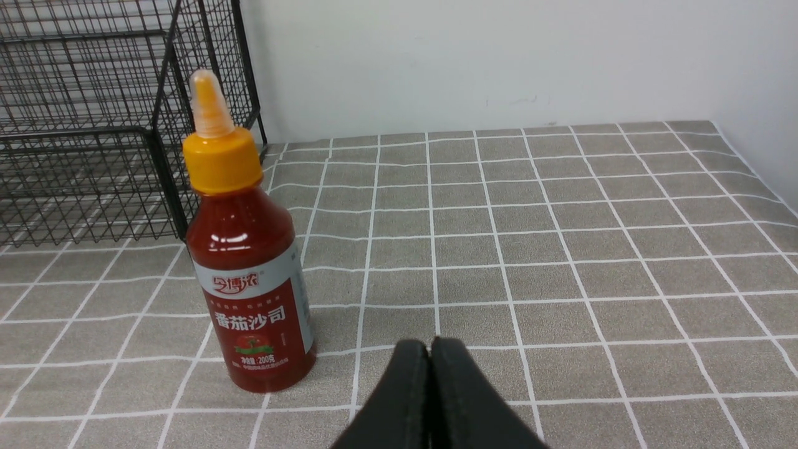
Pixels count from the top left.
### What's the minimum gripper opening that fits around the red sauce bottle? (Unit: mm) Roughly is fine. Answer in JSON.
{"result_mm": 51}

### How far are the evenly lit tablecloth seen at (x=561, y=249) and the red sauce bottle seen at (x=249, y=275) from each other? (Unit: mm) Roughly is fine. Answer in JSON.
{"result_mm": 241}

### Depth estimate for the evenly lit tablecloth, please. (Unit: mm) Roughly is fine. Answer in JSON.
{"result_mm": 424}

### Give me the range from the camera to the red sauce bottle. (Unit: mm) Roughly is fine. Answer in JSON.
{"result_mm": 278}

